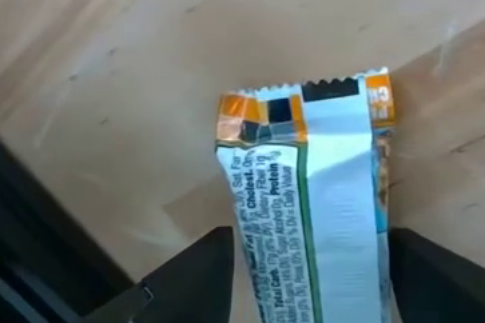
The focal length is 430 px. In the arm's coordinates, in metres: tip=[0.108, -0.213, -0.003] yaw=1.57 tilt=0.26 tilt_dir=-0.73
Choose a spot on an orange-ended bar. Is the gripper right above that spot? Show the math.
Orange-ended bar: pixel (310, 247)
Going straight down, the gripper lands at: (313, 246)
Error right in the image ≈ 0.000 m
Error up in the image ≈ 0.009 m
Image right, in the arm's axes = (cos(yaw), sin(yaw)) = (cos(1.57), sin(1.57)) = (0.001, 1.000)
Image up, in the arm's axes = (-sin(yaw), cos(yaw)) = (-1.000, 0.001)
Move = error right × image right + error up × image up = 0.000 × (0.001, 1.000) + 0.009 × (-1.000, 0.001) = (-0.009, 0.000) m
Goal = tip + move = (0.108, -0.213) + (-0.009, 0.000) = (0.099, -0.213) m
Distance to move = √((-0.009)² + 0.000²) = 0.009 m
Lined up (within 0.02 m)? 0.009 < 0.02, so yes
